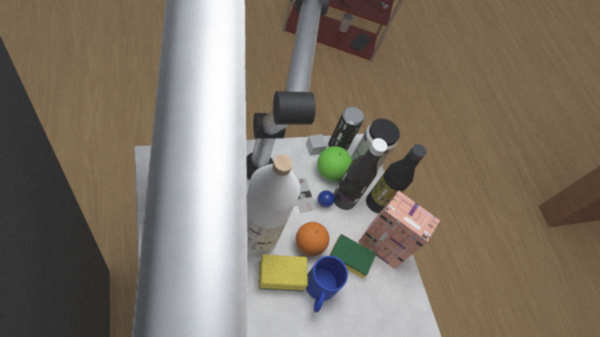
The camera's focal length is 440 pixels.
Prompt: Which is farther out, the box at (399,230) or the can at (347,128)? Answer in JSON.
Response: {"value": "can"}

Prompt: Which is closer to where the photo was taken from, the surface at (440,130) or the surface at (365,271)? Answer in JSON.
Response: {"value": "surface at (365,271)"}

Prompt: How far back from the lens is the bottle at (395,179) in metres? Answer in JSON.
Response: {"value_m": 0.926}

